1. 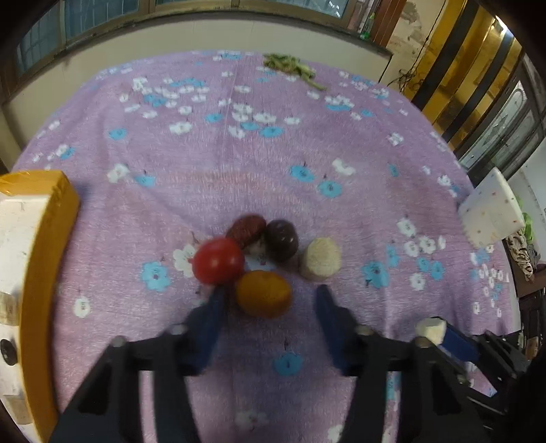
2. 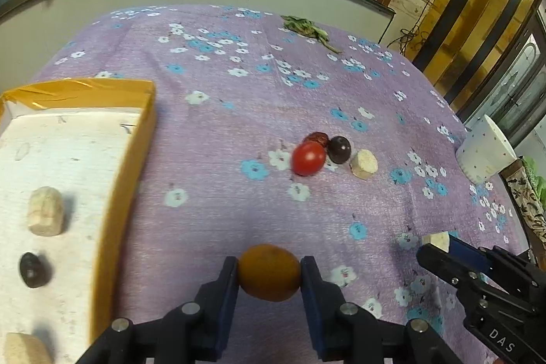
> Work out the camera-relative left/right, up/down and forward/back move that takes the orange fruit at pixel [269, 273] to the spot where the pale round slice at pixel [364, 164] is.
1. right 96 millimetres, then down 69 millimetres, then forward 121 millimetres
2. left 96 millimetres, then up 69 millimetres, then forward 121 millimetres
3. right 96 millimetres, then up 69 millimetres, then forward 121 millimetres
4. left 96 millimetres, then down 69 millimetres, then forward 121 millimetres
3
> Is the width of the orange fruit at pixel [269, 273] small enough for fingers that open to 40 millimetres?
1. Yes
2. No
1
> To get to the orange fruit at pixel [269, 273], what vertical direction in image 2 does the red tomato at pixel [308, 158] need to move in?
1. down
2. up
1
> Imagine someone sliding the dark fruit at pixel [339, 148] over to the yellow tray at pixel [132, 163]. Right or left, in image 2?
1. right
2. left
2
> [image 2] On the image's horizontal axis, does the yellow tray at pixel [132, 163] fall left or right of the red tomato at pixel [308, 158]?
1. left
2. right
1
